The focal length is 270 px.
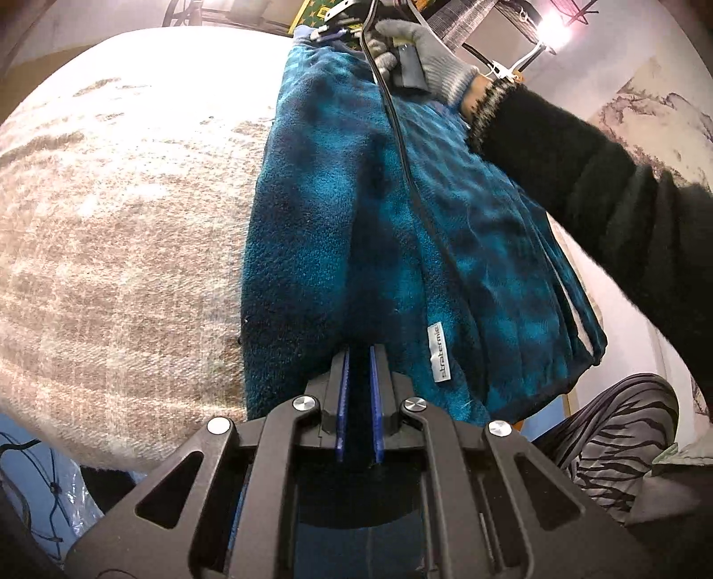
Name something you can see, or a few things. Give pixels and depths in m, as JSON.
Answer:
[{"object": "blue-and-teal fleece garment", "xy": [378, 249], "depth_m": 0.158}, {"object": "beige woven tabletop", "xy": [124, 231], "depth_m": 0.113}]

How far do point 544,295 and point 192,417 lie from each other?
335 mm

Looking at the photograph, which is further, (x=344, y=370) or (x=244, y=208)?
(x=244, y=208)

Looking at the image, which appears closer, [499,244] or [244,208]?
[244,208]

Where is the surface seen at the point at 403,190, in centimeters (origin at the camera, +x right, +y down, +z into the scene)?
(3.1, -6.6, 18.5)

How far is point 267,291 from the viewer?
108 mm

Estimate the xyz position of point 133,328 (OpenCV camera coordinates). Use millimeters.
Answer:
(-108, 20, 99)

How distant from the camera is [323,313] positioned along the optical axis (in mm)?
116

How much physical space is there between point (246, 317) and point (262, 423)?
45 millimetres

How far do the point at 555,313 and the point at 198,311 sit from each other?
33.3 centimetres

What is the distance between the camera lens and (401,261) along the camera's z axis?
161 mm

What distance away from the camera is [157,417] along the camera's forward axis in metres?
0.087

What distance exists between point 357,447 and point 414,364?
5.4 cm

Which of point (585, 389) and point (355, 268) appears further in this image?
point (585, 389)

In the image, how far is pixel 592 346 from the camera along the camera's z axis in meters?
0.398

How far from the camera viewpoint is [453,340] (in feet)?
0.483

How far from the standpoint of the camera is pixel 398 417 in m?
0.077

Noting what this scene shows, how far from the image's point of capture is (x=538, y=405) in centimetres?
17.6
